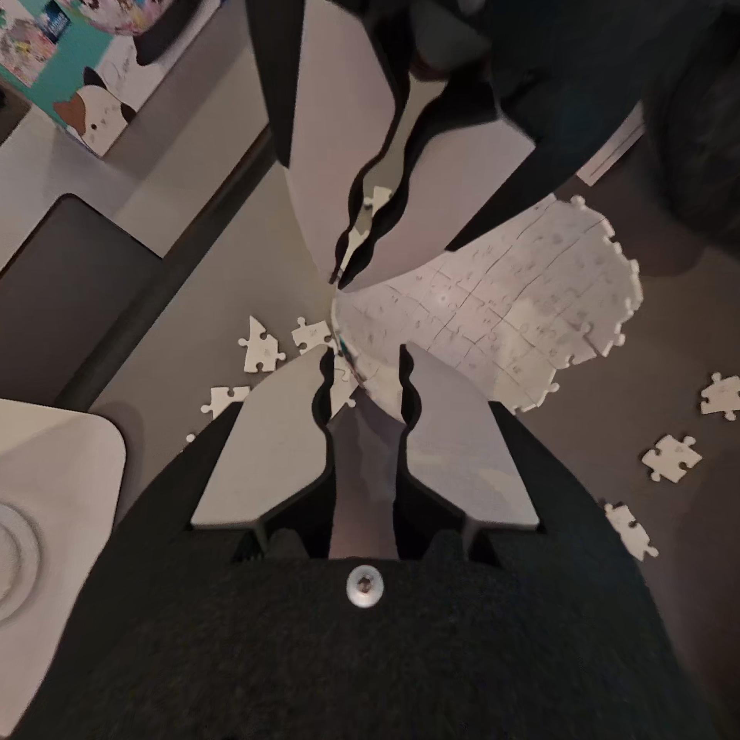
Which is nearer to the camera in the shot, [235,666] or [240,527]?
[235,666]

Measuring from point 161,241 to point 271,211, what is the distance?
87 mm

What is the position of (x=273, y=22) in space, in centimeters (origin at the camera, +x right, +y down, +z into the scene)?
(-2.2, -8.0, 7.1)

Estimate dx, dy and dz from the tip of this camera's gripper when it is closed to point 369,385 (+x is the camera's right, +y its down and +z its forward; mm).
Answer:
(1, 17, 4)

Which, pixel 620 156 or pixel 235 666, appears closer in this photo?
pixel 235 666

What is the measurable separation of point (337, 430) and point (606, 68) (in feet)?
0.68

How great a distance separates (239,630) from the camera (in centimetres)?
4.4

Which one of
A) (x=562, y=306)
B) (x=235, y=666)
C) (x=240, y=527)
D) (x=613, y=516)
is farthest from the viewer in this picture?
(x=613, y=516)

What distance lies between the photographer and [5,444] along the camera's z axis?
8.87 inches

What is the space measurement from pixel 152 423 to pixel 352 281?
196 mm

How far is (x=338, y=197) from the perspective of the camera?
103 mm

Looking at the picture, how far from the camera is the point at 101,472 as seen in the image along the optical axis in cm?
22.4

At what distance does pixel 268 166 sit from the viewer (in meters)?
0.24

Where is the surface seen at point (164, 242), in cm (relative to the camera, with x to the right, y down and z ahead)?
(-15.6, -9.7, 23.5)

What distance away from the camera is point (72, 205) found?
0.24 metres

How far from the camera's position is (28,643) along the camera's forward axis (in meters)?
0.22

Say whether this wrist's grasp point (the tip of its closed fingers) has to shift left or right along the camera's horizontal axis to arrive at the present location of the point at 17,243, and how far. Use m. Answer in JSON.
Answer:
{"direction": "left", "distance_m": 0.267}

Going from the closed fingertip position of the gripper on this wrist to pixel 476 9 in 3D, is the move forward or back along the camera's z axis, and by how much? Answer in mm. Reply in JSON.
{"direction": "back", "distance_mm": 81}

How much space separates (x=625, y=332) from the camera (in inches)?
8.94

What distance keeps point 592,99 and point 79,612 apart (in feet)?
0.47

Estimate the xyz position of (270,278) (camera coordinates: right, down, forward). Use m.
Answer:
(-0.075, -0.069, 0.233)

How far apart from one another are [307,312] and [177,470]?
17.2 cm

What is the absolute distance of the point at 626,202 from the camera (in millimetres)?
232

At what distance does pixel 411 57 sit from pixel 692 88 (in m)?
0.18

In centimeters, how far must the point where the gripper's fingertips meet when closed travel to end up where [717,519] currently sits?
28.1

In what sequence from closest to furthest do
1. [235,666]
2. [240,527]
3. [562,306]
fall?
[235,666] < [240,527] < [562,306]

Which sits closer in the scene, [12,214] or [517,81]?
[517,81]
